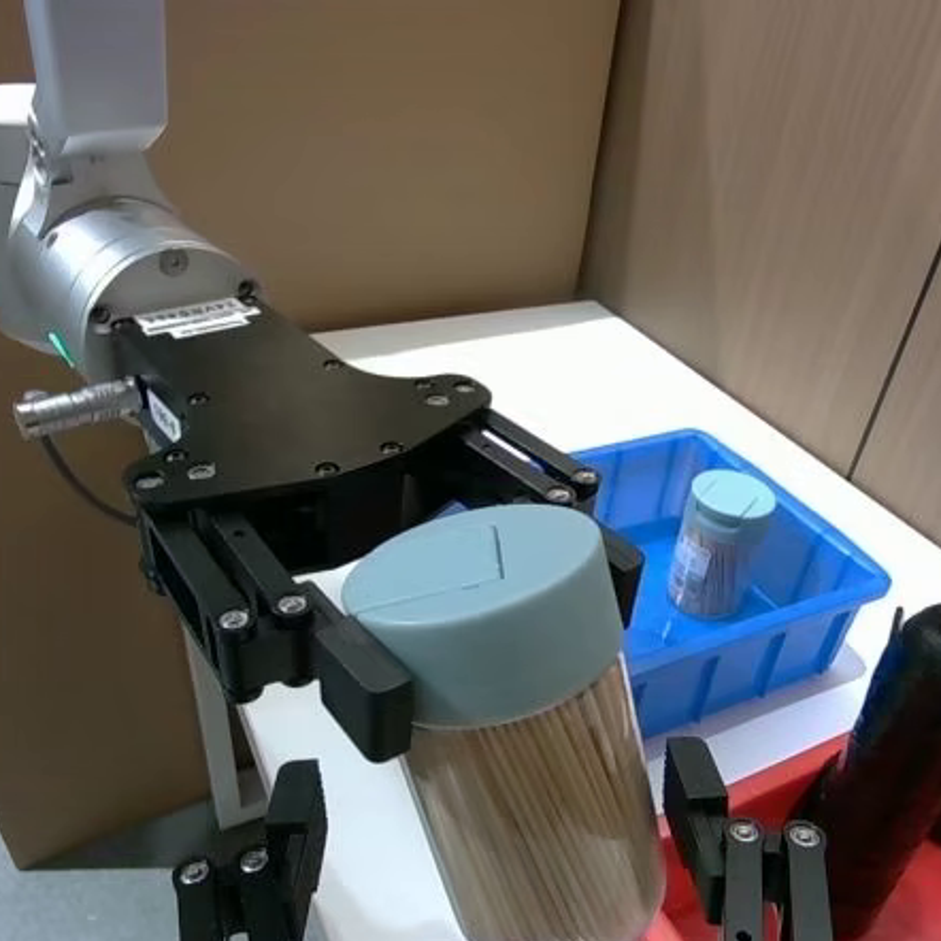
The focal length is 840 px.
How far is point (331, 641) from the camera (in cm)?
13.8
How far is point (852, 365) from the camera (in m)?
0.64
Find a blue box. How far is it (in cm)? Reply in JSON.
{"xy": [695, 669], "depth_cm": 42.3}
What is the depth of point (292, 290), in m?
0.78
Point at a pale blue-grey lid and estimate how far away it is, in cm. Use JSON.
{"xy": [490, 601], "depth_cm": 13.4}
